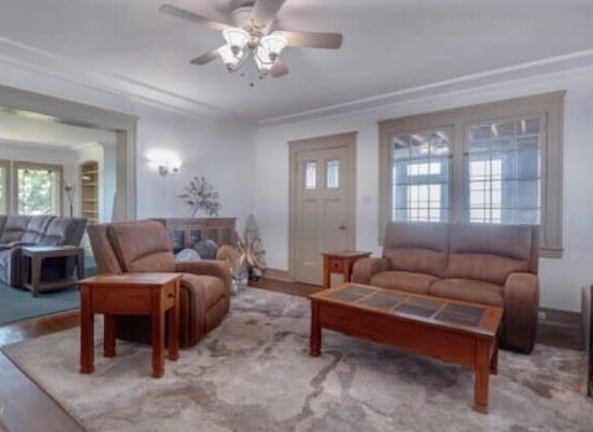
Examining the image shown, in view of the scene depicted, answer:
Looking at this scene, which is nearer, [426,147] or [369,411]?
[369,411]

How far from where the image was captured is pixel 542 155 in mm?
3960

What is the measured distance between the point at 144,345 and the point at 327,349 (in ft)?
4.87

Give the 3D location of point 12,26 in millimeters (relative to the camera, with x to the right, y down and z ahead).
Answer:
(-2229, -1486, 2782)

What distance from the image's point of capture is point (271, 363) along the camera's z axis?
8.58 ft

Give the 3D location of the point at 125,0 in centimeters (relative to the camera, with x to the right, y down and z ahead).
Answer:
(-119, -149, 249)

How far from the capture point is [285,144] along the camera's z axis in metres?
6.02

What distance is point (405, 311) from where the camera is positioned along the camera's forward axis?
2.45m

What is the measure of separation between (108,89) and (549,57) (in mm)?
4557

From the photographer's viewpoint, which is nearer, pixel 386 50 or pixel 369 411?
pixel 369 411

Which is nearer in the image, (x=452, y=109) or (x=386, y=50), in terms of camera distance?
(x=386, y=50)

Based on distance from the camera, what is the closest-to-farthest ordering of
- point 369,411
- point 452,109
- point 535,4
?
1. point 369,411
2. point 535,4
3. point 452,109

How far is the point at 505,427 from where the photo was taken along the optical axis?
76.2 inches

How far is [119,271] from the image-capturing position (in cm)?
288

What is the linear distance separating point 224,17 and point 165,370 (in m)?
2.59

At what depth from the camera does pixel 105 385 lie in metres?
2.25

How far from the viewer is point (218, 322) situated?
3378mm

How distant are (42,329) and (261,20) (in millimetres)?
3229

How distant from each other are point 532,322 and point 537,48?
238cm

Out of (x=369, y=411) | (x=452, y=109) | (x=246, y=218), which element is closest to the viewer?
(x=369, y=411)

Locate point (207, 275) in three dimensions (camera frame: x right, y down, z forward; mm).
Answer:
(-870, 576, 3496)

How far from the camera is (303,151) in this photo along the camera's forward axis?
5790mm

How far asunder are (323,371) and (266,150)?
4396 millimetres
